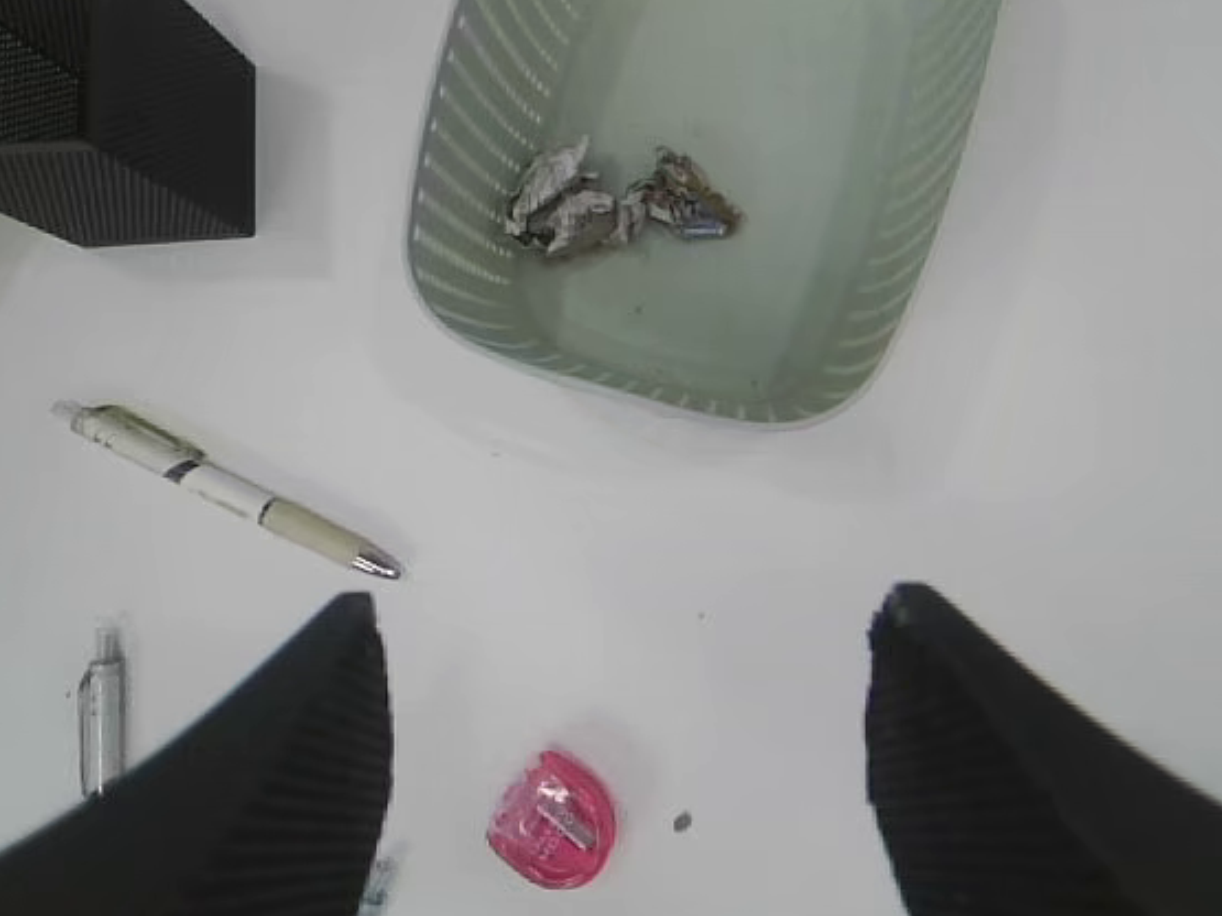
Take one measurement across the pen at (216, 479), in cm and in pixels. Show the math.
Physical span ≈ 15.2 cm
Opposite edges: (62, 401), (401, 574)
Span in the image = √((401 − 62)² + (574 − 401)²) = 381 px
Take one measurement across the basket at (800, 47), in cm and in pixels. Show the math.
Physical span ≈ 16.0 cm
Opposite edges: (440, 69), (952, 180)
Span in the image = √((952 − 440)² + (180 − 69)²) = 524 px
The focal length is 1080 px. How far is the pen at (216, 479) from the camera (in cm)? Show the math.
Depth = focal length × physical span ÷ span in the image = 1080 × 15.2 ÷ 381 = 43.1 cm
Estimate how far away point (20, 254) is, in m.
0.433
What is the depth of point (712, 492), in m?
0.392
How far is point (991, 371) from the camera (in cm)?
38.7
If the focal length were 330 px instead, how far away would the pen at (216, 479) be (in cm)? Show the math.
Depth = focal length × physical span ÷ span in the image = 330 × 15.2 ÷ 381 = 13.2 cm
